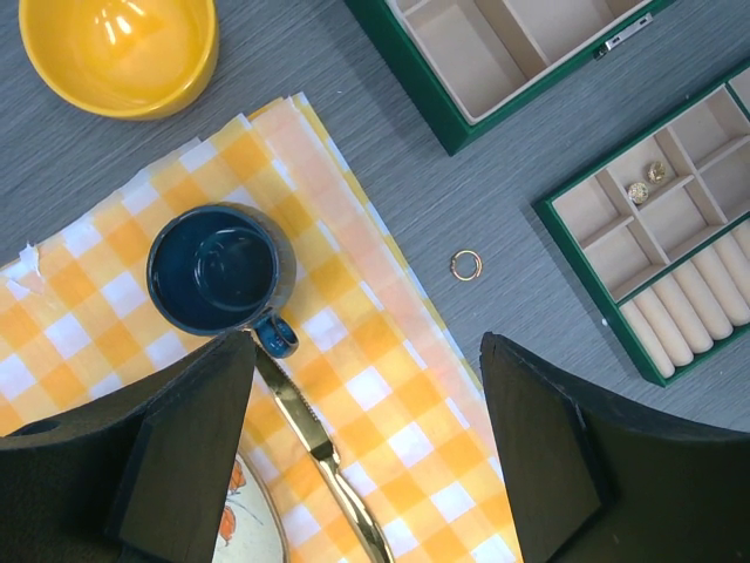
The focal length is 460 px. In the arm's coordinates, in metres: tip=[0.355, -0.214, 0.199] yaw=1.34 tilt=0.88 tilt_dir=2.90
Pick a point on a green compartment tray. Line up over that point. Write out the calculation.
Green compartment tray: pixel (639, 255)
Where the gripper would land: (365, 309)
Error right in the image ≈ 0.196 m
Error up in the image ≈ 0.038 m
Image right, in the arm's axes = (cos(yaw), sin(yaw)) = (cos(1.34), sin(1.34)) = (0.229, 0.973)
Image up, in the arm's axes = (-sin(yaw), cos(yaw)) = (-0.973, 0.229)
Move = error right * image right + error up * image up = 0.196 * (0.229, 0.973) + 0.038 * (-0.973, 0.229) = (0.008, 0.199) m
Target = tip + move = (0.355, -0.214) + (0.008, 0.199) = (0.363, -0.015) m
Length of the move = sqrt(0.008^2 + 0.199^2) = 0.199 m
Lined up before moving (within 0.02 m)? 0.199 >= 0.02, so no
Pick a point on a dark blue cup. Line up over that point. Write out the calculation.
Dark blue cup: pixel (223, 264)
Where the gripper would land: (365, 309)
Error right in the image ≈ -0.100 m
Error up in the image ≈ 0.032 m
Image right, in the arm's axes = (cos(yaw), sin(yaw)) = (cos(1.34), sin(1.34)) = (0.229, 0.973)
Image up, in the arm's axes = (-sin(yaw), cos(yaw)) = (-0.973, 0.229)
Move = error right * image right + error up * image up = -0.100 * (0.229, 0.973) + 0.032 * (-0.973, 0.229) = (-0.054, -0.090) m
Target = tip + move = (0.355, -0.214) + (-0.054, -0.090) = (0.301, -0.304) m
Length of the move = sqrt((-0.054)^2 + (-0.090)^2) = 0.105 m
Lined up before moving (within 0.02 m)? 0.105 >= 0.02, so no
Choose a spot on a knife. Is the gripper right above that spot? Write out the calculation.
Knife: pixel (290, 399)
Where the gripper would land: (365, 309)
Error right in the image ≈ -0.055 m
Error up in the image ≈ -0.064 m
Image right, in the arm's axes = (cos(yaw), sin(yaw)) = (cos(1.34), sin(1.34)) = (0.229, 0.973)
Image up, in the arm's axes = (-sin(yaw), cos(yaw)) = (-0.973, 0.229)
Move = error right * image right + error up * image up = -0.055 * (0.229, 0.973) + (-0.064) * (-0.973, 0.229) = (0.050, -0.068) m
Target = tip + move = (0.355, -0.214) + (0.050, -0.068) = (0.405, -0.282) m
Length of the move = sqrt(0.050^2 + (-0.068)^2) = 0.084 m
Lined up (within 0.02 m)? 0.084 >= 0.02, so no
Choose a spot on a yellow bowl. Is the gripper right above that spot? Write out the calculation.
Yellow bowl: pixel (123, 59)
Where the gripper would land: (365, 309)
Error right in the image ≈ -0.160 m
Error up in the image ≈ 0.167 m
Image right, in the arm's axes = (cos(yaw), sin(yaw)) = (cos(1.34), sin(1.34)) = (0.229, 0.973)
Image up, in the arm's axes = (-sin(yaw), cos(yaw)) = (-0.973, 0.229)
Move = error right * image right + error up * image up = -0.160 * (0.229, 0.973) + 0.167 * (-0.973, 0.229) = (-0.199, -0.117) m
Target = tip + move = (0.355, -0.214) + (-0.199, -0.117) = (0.156, -0.331) m
Length of the move = sqrt((-0.199)^2 + (-0.117)^2) = 0.231 m
Lined up (within 0.02 m)? 0.231 >= 0.02, so no
